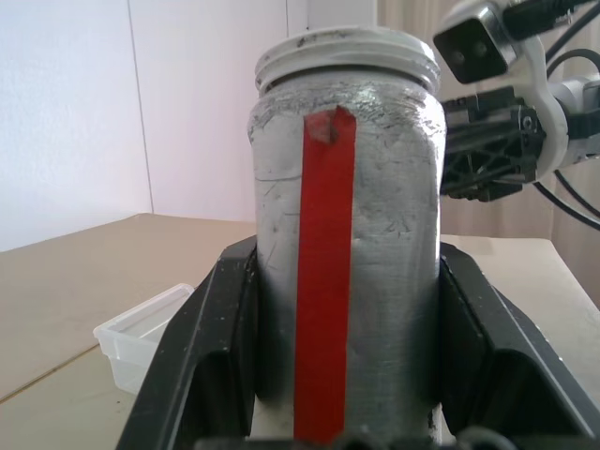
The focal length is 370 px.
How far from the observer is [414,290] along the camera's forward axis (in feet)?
0.223

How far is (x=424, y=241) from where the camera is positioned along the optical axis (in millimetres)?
69

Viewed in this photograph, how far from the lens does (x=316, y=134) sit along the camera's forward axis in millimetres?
65

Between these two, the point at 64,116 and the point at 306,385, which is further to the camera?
the point at 64,116

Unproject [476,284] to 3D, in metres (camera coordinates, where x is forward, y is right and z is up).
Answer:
(0.068, 0.033, -0.011)

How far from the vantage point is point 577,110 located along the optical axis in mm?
221

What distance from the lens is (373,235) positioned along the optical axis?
0.065 meters

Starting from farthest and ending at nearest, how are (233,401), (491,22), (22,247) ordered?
1. (22,247)
2. (491,22)
3. (233,401)

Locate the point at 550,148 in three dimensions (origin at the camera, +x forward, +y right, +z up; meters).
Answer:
(0.209, 0.145, 0.046)

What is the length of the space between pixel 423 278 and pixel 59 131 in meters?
0.763

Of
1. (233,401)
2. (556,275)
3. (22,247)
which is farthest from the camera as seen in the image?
(22,247)

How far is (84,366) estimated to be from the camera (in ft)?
0.914

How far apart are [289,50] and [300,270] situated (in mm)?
42

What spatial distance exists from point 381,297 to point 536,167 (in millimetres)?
197

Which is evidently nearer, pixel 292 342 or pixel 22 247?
pixel 292 342

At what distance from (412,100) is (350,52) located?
0.014 metres

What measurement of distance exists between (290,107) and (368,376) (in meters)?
0.051

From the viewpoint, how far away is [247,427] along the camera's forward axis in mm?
67

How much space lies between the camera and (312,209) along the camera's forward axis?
0.215 feet

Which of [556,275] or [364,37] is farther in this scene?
[556,275]

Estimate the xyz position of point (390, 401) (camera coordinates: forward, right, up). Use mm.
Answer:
(68, 17, -32)

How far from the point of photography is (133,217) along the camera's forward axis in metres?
0.825

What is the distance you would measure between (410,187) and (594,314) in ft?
1.206
